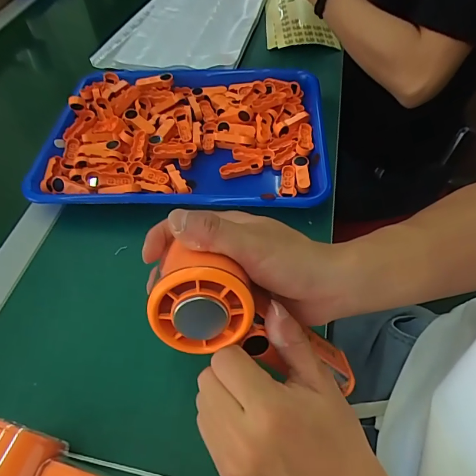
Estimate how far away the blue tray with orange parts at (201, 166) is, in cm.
45.3
